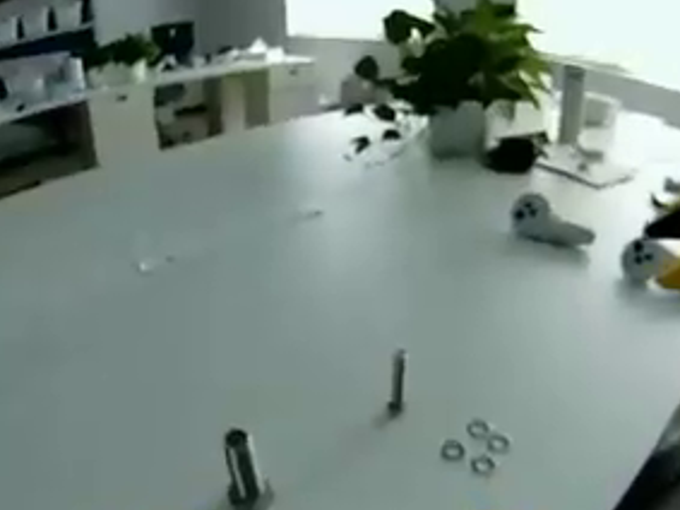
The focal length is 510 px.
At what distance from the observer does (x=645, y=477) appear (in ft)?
1.04

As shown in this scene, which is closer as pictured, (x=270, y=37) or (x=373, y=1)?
(x=373, y=1)

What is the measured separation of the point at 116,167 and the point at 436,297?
858 millimetres

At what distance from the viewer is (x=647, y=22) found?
198.9 cm

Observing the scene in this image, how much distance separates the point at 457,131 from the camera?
3.498 ft

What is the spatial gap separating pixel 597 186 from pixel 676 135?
96.4 cm

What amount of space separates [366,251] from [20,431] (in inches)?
18.36

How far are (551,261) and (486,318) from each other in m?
0.19

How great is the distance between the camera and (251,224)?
2.483ft

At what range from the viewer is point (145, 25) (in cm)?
462.9

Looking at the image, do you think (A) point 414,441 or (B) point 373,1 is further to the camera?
(B) point 373,1

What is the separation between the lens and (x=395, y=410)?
0.41 metres

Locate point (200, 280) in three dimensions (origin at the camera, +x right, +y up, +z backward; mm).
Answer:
(-171, -29, -608)

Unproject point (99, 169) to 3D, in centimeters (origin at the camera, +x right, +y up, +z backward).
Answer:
(-55.6, 20.7, -108.2)

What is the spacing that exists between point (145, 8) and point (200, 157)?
14.845ft

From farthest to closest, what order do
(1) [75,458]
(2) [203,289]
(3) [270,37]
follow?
(3) [270,37] > (2) [203,289] > (1) [75,458]

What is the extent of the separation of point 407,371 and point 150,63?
3595mm

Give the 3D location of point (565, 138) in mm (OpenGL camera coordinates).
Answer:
(576, 307, -1195)

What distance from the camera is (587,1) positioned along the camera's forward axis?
219.0 centimetres

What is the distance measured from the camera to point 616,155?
3.865 ft

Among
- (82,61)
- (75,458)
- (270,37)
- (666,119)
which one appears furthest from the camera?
(270,37)

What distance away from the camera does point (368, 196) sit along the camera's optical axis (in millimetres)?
854

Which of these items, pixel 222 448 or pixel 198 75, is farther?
pixel 198 75
